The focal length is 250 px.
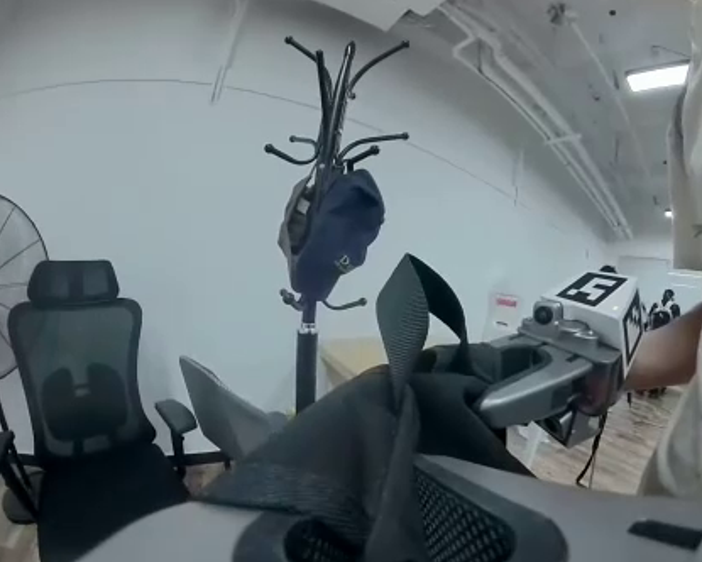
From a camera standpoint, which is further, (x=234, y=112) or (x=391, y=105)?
(x=391, y=105)

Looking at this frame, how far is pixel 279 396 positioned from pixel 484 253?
1.997 metres

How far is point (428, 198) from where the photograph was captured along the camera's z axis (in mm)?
1843

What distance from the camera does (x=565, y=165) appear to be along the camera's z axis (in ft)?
7.551

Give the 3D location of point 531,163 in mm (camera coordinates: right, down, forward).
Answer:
(1946, -1390, 2357)

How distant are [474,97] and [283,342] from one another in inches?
103.26

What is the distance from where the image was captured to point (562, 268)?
8.874 feet

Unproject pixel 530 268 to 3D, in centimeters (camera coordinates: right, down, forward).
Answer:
(193.4, -19.5, 239.5)

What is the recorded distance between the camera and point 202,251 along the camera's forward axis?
1.278 meters

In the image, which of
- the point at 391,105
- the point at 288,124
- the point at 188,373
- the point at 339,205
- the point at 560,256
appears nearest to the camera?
the point at 339,205

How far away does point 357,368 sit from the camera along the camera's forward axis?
1092mm

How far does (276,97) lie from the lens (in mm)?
1393

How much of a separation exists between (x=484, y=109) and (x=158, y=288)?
2900 mm

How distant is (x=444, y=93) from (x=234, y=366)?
2.544m

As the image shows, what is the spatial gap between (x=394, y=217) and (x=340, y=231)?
1.335 meters

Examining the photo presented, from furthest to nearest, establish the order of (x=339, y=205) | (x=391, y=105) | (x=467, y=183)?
(x=467, y=183), (x=391, y=105), (x=339, y=205)

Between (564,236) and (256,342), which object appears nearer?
(256,342)

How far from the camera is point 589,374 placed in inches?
5.88

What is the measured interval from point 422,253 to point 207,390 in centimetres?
157.9

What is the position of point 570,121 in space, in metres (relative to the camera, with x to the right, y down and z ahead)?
(2.123, -1.737, 1.870)

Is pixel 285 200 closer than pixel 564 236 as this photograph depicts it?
Yes

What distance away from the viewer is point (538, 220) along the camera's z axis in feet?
7.989

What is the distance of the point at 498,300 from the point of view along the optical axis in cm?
214.9
